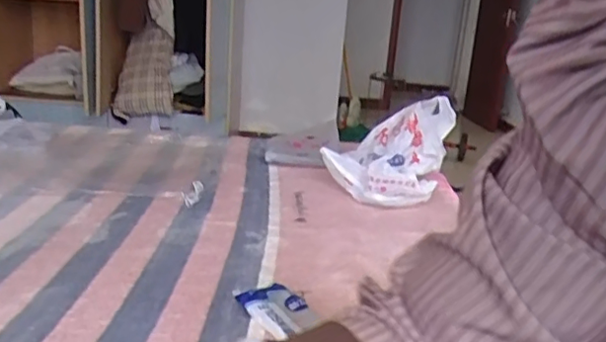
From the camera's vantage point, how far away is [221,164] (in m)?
2.058

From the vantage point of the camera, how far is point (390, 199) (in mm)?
1685

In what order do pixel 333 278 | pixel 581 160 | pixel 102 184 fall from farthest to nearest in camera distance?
1. pixel 102 184
2. pixel 333 278
3. pixel 581 160

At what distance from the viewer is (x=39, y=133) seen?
2047mm

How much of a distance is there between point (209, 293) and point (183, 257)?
20.8cm

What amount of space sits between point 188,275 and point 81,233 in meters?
0.375

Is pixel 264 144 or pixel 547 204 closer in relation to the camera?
pixel 547 204

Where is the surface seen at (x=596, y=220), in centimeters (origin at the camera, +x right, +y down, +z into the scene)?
(11.8, 2.0, 23.5)

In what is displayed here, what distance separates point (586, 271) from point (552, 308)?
25 mm

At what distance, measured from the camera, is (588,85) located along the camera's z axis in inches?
8.83

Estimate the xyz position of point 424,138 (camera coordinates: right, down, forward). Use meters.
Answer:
(0.378, -0.100, 1.813)

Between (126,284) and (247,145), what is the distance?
1375 millimetres

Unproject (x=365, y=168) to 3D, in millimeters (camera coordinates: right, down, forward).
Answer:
(188, -7, 1753)

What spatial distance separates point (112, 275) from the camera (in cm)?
114.1

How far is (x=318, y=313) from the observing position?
1050mm

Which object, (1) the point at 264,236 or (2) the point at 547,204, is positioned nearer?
(2) the point at 547,204

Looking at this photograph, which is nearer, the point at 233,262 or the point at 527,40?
the point at 527,40

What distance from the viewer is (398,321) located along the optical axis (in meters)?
0.311

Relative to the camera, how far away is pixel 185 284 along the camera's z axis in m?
1.133

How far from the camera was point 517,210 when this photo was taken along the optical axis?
0.889ft

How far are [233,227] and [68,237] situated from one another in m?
0.386

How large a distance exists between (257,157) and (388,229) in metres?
0.794

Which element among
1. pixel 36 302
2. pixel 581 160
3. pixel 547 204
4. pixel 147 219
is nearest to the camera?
pixel 581 160
